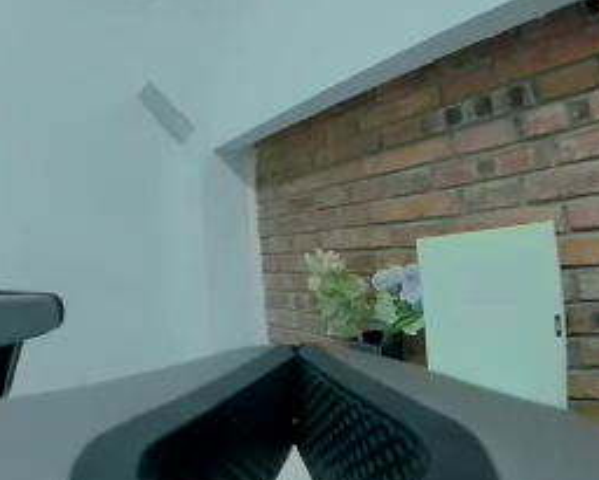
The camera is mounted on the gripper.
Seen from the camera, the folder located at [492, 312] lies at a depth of 560 millimeters.
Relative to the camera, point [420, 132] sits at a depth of 712 millimeters.
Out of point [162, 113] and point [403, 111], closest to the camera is point [403, 111].
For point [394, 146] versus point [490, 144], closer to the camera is point [490, 144].
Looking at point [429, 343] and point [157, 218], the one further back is point [157, 218].
